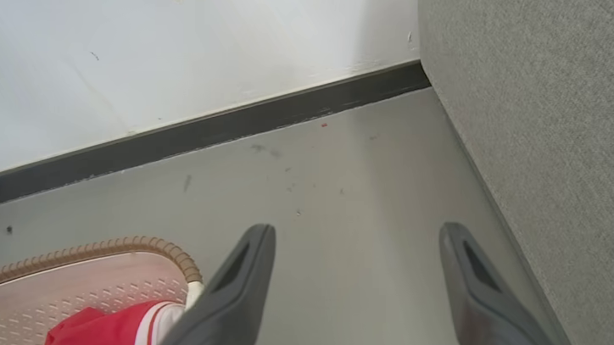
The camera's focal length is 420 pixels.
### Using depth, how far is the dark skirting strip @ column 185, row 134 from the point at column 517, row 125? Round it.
It comes to 48 centimeters.

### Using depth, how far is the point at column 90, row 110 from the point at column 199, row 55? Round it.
It comes to 17 centimeters.

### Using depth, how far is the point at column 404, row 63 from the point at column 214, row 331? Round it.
It comes to 55 centimeters.

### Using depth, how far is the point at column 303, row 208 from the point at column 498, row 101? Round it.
It comes to 30 centimeters.

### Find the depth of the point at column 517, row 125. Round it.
I'd say 26 centimeters.

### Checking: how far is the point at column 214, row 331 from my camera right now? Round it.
It's 8 centimeters away.

